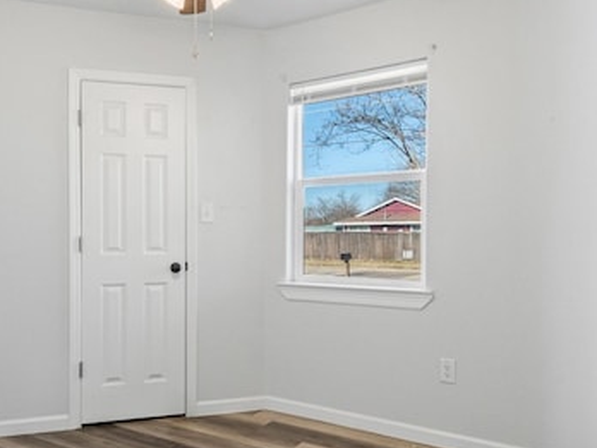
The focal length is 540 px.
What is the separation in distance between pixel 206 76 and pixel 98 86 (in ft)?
2.15

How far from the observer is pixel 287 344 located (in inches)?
133

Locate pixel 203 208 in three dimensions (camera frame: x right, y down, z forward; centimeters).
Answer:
(-60, -9, 335)

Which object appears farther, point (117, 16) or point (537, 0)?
point (117, 16)

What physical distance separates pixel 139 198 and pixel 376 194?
1.42 meters

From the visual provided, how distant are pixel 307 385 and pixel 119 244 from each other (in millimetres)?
1436

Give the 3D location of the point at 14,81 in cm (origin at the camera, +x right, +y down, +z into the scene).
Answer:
(-161, -80, 299)

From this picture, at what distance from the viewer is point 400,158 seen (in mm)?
3148

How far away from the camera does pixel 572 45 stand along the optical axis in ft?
8.56

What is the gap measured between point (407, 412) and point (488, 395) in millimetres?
454

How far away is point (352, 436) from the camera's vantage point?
3005 millimetres

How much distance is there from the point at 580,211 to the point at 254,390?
2.12 m

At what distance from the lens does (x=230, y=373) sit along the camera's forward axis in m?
3.38

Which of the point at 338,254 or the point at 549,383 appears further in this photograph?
the point at 338,254

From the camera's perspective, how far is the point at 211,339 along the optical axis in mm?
3339

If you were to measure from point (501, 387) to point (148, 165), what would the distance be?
7.58ft

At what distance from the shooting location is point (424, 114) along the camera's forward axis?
10.1ft

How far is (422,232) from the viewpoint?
9.95 feet

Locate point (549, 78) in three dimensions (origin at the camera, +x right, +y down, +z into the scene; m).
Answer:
(1.18, -0.69, 2.66)

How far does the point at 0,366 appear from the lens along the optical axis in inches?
115

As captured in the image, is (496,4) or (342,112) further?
(342,112)
